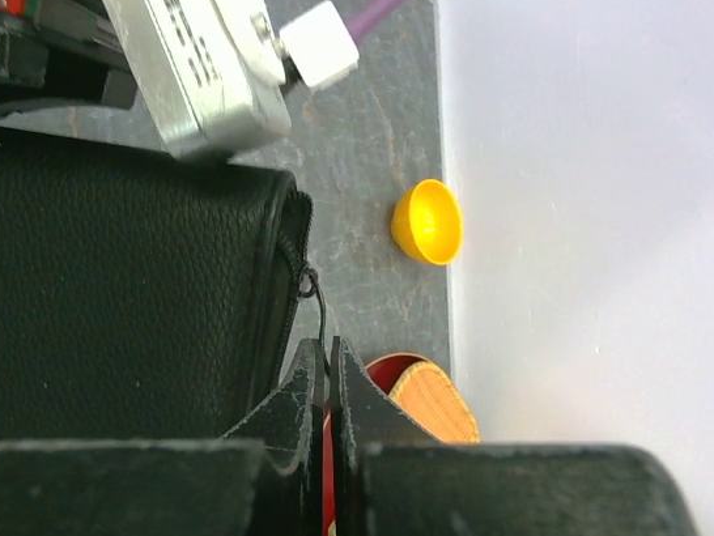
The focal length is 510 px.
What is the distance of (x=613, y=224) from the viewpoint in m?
0.651

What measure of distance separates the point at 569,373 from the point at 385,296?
0.262 m

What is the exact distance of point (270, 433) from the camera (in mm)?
83

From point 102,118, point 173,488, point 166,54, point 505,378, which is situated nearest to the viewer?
point 173,488

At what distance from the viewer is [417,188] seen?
65.0 cm

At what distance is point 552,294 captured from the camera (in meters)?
0.696

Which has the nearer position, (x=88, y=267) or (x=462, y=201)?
(x=88, y=267)

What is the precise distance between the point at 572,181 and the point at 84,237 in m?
0.672

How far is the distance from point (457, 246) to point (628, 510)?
675mm

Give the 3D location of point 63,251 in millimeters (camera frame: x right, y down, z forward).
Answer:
(-79, -4, 133)

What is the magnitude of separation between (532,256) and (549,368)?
0.153 metres

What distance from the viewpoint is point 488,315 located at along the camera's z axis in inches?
29.79

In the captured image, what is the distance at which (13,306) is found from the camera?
0.137 meters

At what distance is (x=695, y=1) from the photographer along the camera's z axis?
2.009ft

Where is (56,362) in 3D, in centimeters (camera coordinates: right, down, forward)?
(-8.5, 2.7, 13.9)

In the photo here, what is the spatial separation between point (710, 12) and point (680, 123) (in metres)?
0.124

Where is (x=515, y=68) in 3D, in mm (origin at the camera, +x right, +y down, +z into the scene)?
(231, -290, 759)

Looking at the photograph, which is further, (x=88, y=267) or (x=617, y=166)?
(x=617, y=166)

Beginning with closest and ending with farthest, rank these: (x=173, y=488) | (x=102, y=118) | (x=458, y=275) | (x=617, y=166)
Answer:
(x=173, y=488) < (x=102, y=118) < (x=617, y=166) < (x=458, y=275)

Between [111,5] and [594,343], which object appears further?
[594,343]

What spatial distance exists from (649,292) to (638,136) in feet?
0.627

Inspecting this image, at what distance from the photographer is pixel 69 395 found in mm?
142

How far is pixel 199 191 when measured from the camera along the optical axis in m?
0.131
